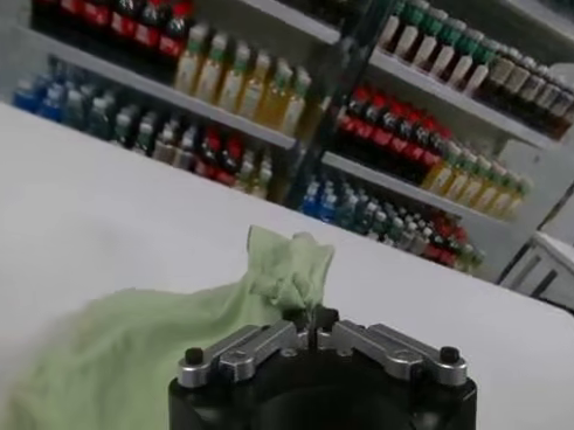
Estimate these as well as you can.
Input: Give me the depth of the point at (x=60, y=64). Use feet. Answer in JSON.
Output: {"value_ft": 4.5}
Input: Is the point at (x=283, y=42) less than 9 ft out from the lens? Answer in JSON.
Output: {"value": true}
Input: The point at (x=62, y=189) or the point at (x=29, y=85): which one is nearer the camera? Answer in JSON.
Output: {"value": "point at (x=62, y=189)"}
